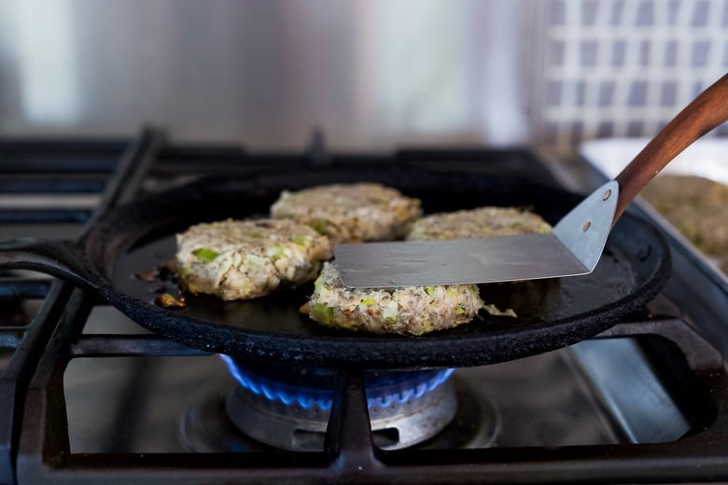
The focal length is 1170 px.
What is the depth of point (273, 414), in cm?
55.1
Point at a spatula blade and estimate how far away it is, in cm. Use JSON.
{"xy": [485, 254], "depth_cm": 55.0}
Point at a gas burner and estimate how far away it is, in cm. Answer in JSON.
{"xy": [312, 405], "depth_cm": 54.0}
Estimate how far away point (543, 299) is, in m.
0.558
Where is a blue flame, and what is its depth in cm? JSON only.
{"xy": [324, 397], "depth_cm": 54.1}
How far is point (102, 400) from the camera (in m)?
0.590
